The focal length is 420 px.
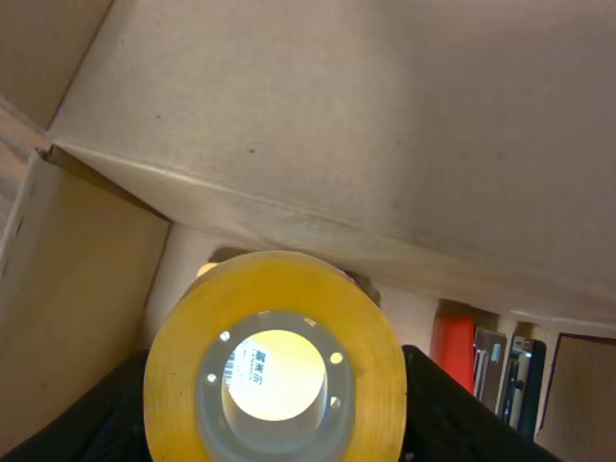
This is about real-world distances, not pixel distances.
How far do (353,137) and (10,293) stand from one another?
0.096m

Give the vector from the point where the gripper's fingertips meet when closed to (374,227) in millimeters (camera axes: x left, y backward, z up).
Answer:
(-25, -7, 35)

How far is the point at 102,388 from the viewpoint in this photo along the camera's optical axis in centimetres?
7.2

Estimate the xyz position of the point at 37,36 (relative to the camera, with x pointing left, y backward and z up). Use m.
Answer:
(0.066, -0.095, 0.048)

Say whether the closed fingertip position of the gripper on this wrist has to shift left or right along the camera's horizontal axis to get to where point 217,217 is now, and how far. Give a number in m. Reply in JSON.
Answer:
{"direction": "left", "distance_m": 0.023}

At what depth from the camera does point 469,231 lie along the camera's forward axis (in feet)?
0.336

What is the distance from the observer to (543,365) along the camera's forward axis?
0.177m

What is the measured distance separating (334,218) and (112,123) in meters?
0.063

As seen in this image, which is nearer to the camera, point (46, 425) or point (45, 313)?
point (46, 425)

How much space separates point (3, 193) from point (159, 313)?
0.348ft

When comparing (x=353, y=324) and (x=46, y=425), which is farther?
(x=353, y=324)

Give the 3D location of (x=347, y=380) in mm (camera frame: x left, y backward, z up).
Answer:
(-7, -79, -28)

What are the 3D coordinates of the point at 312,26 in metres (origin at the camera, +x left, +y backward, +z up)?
(-0.001, -0.116, 0.057)

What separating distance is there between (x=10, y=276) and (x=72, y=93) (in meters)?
0.051

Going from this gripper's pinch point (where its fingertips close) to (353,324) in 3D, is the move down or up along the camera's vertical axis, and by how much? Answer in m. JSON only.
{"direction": "up", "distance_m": 0.017}

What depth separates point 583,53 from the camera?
4.56 inches

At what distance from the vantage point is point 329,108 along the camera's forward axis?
0.109m

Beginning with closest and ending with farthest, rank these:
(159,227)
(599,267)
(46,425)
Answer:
(46,425), (599,267), (159,227)

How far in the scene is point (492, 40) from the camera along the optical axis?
0.116 meters

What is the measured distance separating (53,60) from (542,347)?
0.656 feet

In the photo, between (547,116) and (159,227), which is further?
(159,227)

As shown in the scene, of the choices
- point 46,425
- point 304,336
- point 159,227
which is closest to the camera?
point 46,425

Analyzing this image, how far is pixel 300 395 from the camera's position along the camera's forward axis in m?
0.079

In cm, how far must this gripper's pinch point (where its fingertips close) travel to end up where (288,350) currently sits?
2.0

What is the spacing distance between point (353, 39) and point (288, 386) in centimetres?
9.1

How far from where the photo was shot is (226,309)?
0.078 meters

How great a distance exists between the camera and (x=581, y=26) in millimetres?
118
